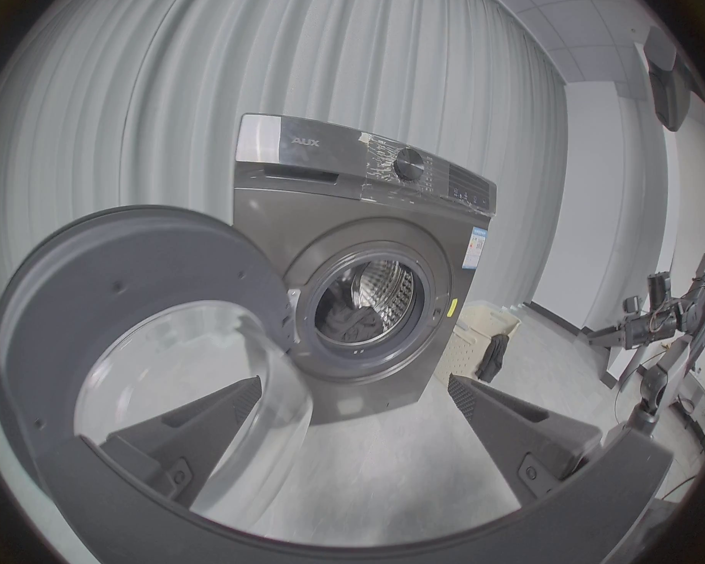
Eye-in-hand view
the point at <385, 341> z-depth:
22.8 in.
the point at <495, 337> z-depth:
25.3 in.
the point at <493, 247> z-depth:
51.5 in.
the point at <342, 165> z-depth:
11.7 in.
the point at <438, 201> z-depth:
14.9 in.
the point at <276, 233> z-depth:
12.7 in.
